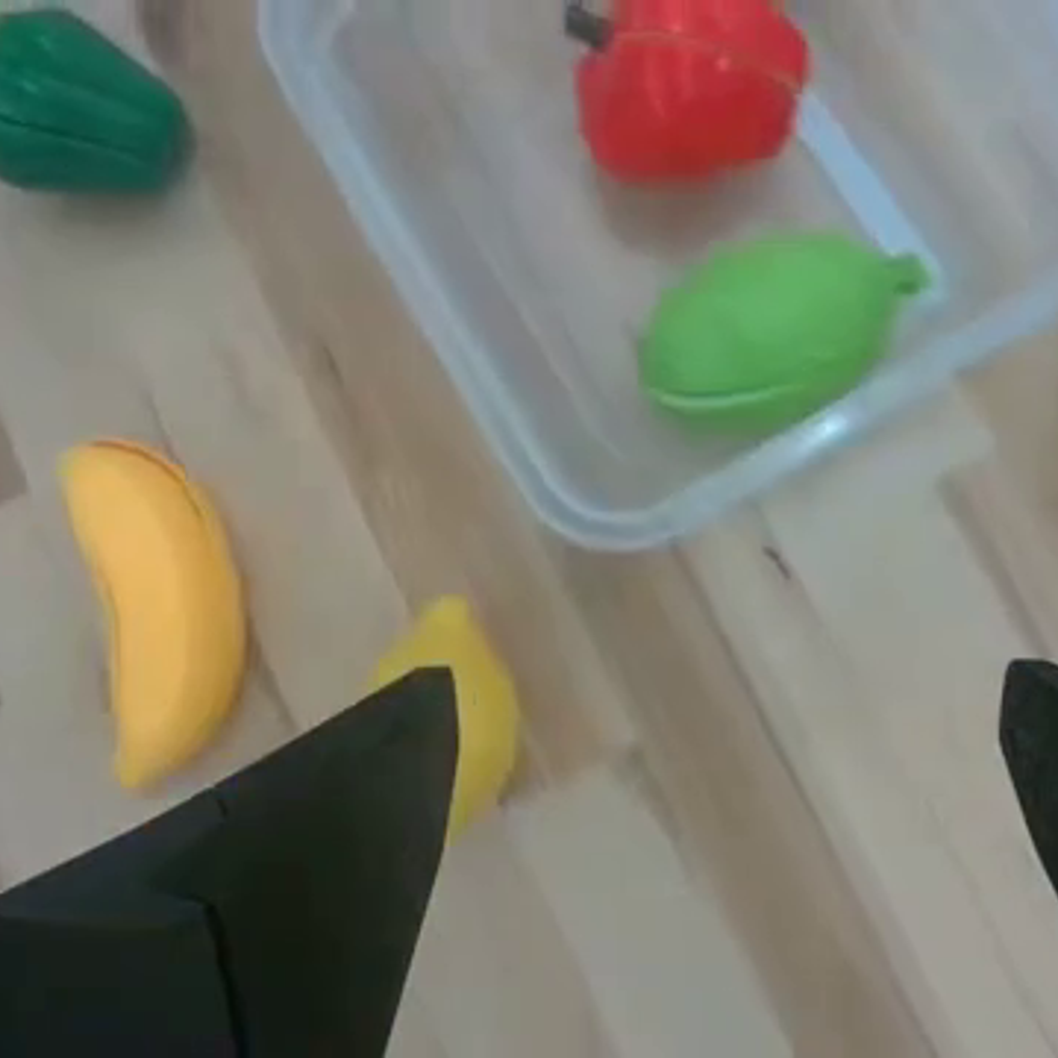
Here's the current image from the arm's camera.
Which side of the fruit at <151, 533>, right or left in the camera view, faces away from the glossy red toy pepper at <692, 72>?
=> left
If the image were spun half a turn in its own plane, would the glossy red toy pepper at <692, 72> lie to the left or right of the fruit at <151, 533>?
=> left
To drag a selection box from the center of the glossy red toy pepper at <692, 72> to the center of the fruit at <151, 533> in top-origin pixel coordinates, would the y displacement be negative or positive?
=> positive
